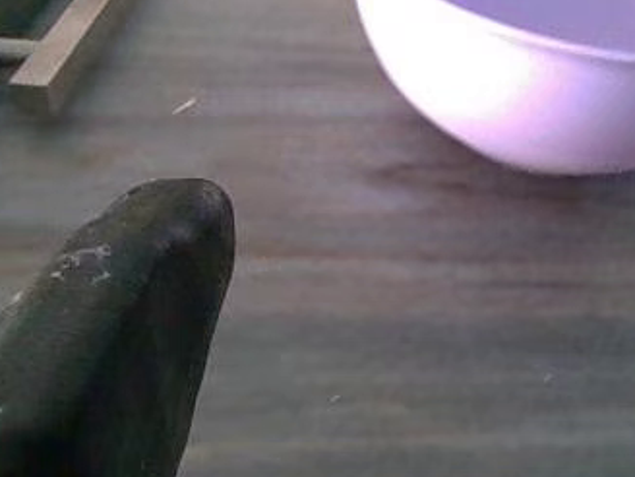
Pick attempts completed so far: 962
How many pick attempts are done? 962 attempts
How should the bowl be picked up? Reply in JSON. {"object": "bowl", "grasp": "pinch the rim", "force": "gentle", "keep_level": true}
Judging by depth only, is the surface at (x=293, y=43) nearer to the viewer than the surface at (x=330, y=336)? No
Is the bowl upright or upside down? upright
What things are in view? pale bowl, wooden piece, dark gripper finger, wood-grain surface
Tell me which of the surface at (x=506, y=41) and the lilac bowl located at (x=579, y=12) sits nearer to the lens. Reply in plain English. In the comparison between the surface at (x=506, y=41) and the lilac bowl located at (x=579, y=12), the closer to the camera is the surface at (x=506, y=41).
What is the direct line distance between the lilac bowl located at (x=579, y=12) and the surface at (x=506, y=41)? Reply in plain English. A string stretched from the lilac bowl located at (x=579, y=12) to the surface at (x=506, y=41) would measure 10.9 cm.
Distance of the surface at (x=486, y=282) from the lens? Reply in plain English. The estimated depth of the surface at (x=486, y=282) from the camera is 20.2 cm.
